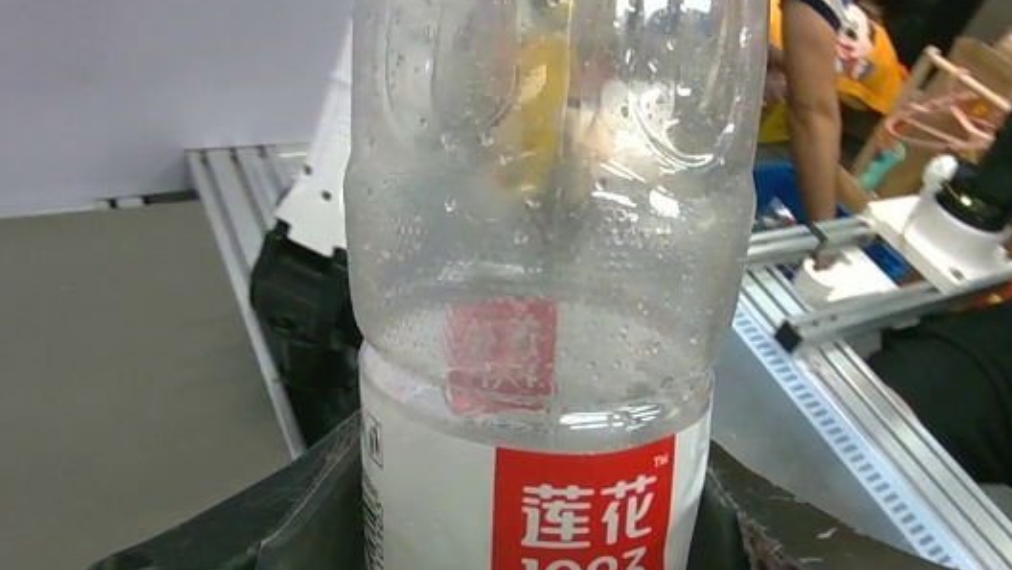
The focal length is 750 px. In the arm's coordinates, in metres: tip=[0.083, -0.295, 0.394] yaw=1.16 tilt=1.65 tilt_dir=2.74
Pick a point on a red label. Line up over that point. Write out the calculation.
Red label: at (579, 519)
Going straight down, the gripper lands at: (520, 424)
Gap right in the image ≈ -0.002 m
Gap up in the image ≈ -0.046 m
Image right, in the arm's axes = (cos(yaw), sin(yaw)) = (cos(1.16), sin(1.16)) = (0.399, 0.917)
Image up, in the arm's axes = (-sin(yaw), cos(yaw)) = (-0.917, 0.399)
Move = gap right × image right + gap up × image up = -0.002 × (0.399, 0.917) + (-0.046) × (-0.917, 0.399) = (0.041, -0.020) m
Goal = tip + move = (0.083, -0.295) + (0.041, -0.020) = (0.124, -0.315) m
Length of the move = √(0.041² + (-0.020)²) = 0.046 m
Already lined up (within 0.02 m)? 0.046 ≥ 0.02, so no
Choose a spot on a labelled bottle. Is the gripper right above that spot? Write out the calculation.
Labelled bottle: at (558, 23)
Going straight down, the gripper lands at: (520, 424)
Gap right in the image ≈ -0.013 m (as if seen from straight overhead; perspective puts the point's pixel right of the landing spot)
Gap up in the image ≈ -0.017 m (as if seen from straight overhead; perspective puts the point's pixel above the landing spot)
Image right, in the arm's axes = (cos(yaw), sin(yaw)) = (cos(1.16), sin(1.16)) = (0.399, 0.917)
Image up, in the arm's axes = (-sin(yaw), cos(yaw)) = (-0.917, 0.399)
Move = gap right × image right + gap up × image up = -0.013 × (0.399, 0.917) + (-0.017) × (-0.917, 0.399) = (0.010, -0.019) m
Goal = tip + move = (0.083, -0.295) + (0.010, -0.019) = (0.093, -0.314) m
Length of the move = √(0.010² + (-0.019)²) = 0.021 m
Lined up (within 0.02 m)? 0.021 ≥ 0.02, so no
